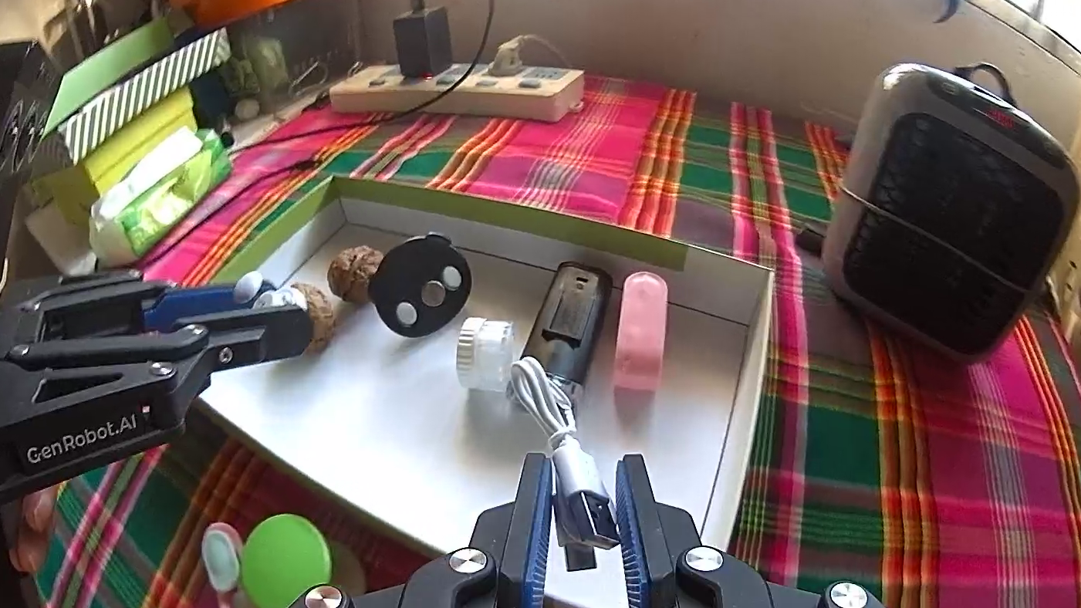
**Question:** To be placed on the green-lidded jar, does the black disc have to go down or up in the frame?
**Answer:** Down

**Question:** To reach where the black disc sits, must the pink holder at pixel (223, 565) move closer to the camera or farther from the camera?
**Answer:** Farther

**Question:** Someone wants to drag the black disc to the pink case at pixel (641, 330). Do they drag it right or left in the picture?
**Answer:** Right

**Question:** If the green-lidded jar stays put, does the power strip need a nudge closer to the camera or farther from the camera to meet it?
**Answer:** Closer

**Question:** When the white cap at pixel (487, 353) is moved to the green-lidded jar, does it go right or left in the photo?
**Answer:** Left

**Question:** Left or right: which way does the pink case at pixel (641, 330) travel to reach the pink holder at pixel (223, 565) in this shot?
**Answer:** Left

**Question:** Pretend the robot grabs the pink case at pixel (641, 330) and brings it to the power strip. Does the gripper carry it left or right in the frame?
**Answer:** Left

